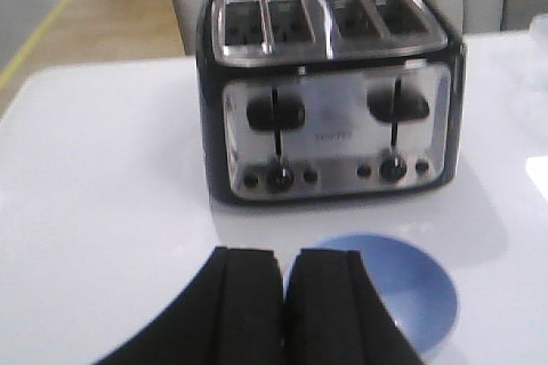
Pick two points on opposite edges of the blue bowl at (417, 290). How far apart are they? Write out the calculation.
Real size ≈ 11.1 cm
Edges: (356, 234), (450, 330)
Apparent size = √((450 - 356)² + (330 - 234)²) = 134 px
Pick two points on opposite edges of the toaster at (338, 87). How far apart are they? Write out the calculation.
Real size ≈ 24.3 cm
Edges: (200, 98), (462, 79)
Apparent size = √((462 - 200)² + (98 - 79)²) = 263 px
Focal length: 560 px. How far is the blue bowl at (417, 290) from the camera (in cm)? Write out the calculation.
Depth = focal length × real size / apparent size = 560 × 11.1 / 134 = 46.4 cm
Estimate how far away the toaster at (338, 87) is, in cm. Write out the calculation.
Depth = focal length × real size / apparent size = 560 × 24.3 / 263 = 51.7 cm
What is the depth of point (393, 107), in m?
0.518
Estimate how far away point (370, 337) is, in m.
0.087
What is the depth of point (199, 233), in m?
0.571
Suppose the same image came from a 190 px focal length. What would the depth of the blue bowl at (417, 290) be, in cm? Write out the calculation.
Depth = focal length × real size / apparent size = 190 × 11.1 / 134 = 15.7 cm
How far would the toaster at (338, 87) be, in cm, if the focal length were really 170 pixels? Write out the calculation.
Depth = focal length × real size / apparent size = 170 × 24.3 / 263 = 15.7 cm
